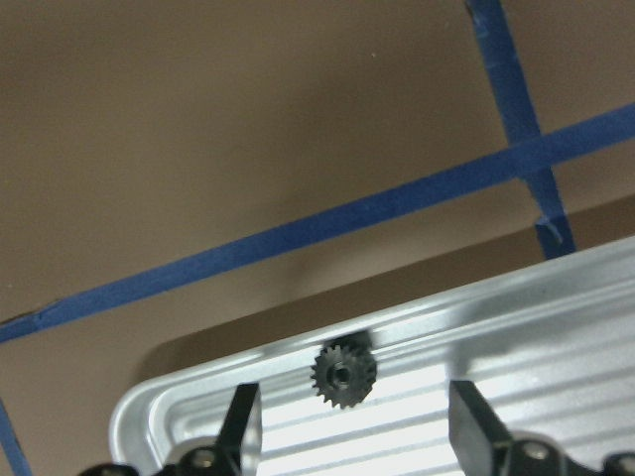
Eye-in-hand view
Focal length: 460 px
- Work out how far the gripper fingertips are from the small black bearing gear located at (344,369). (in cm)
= 1.4
